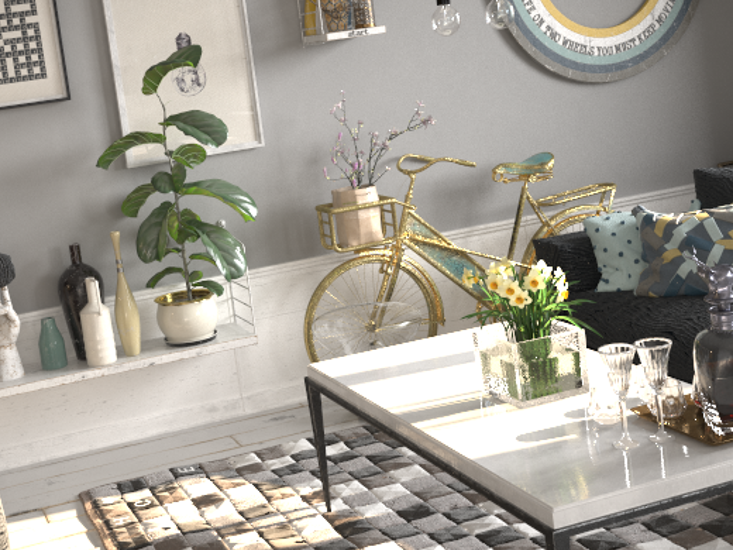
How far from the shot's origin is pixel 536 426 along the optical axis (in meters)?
3.12

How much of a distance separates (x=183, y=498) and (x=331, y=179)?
1480 millimetres

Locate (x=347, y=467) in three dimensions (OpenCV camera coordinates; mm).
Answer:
(-70, 668, 4410)

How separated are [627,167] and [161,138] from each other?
2.24m

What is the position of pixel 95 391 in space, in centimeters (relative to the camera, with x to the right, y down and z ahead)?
(-109, 47, 496)

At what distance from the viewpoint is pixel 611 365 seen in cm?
287

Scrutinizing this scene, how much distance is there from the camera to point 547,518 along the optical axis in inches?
104

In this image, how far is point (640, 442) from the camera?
9.65ft

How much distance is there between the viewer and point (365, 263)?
16.8 ft

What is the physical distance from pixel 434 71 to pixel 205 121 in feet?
3.85

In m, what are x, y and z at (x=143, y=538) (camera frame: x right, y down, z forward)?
(-0.71, 0.83, 3.96)

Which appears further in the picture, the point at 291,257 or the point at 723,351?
the point at 291,257

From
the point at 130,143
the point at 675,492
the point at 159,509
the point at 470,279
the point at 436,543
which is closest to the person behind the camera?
the point at 675,492

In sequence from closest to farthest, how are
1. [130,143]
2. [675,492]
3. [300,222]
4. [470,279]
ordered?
[675,492] < [470,279] < [130,143] < [300,222]

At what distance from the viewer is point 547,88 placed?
18.3 feet

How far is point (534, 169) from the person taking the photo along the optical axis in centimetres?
529

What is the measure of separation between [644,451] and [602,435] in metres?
0.15

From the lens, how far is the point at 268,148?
5106 millimetres

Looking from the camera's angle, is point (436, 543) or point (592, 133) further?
point (592, 133)

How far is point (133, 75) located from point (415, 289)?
1543mm

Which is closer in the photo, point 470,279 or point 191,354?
point 470,279

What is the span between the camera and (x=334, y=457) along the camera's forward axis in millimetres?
4526

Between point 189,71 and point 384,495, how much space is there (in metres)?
1.87
